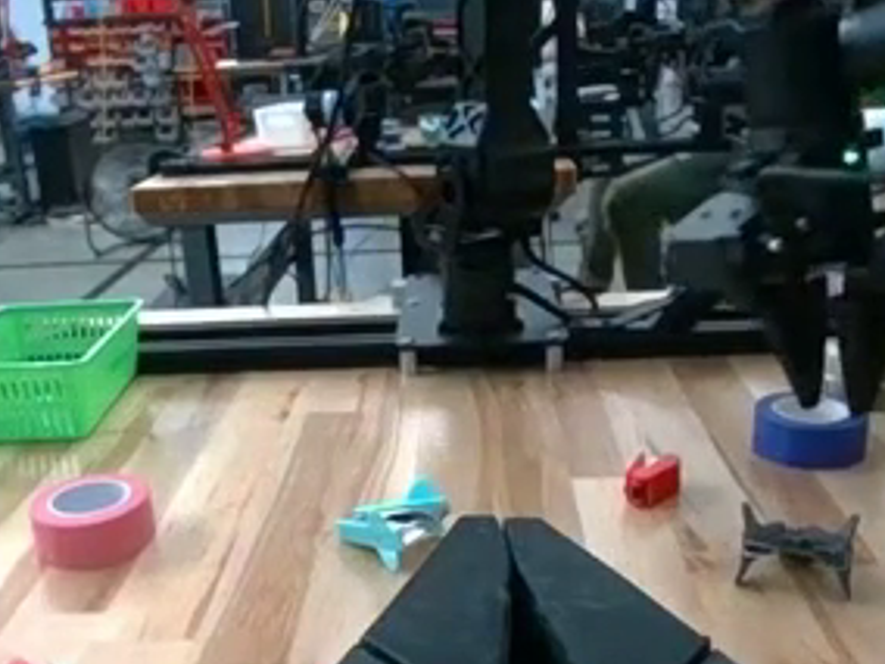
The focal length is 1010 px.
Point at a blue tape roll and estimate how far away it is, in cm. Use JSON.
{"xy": [808, 441], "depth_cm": 57.2}
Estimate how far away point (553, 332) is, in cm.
76.9
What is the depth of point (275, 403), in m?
0.718
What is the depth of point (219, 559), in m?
0.509
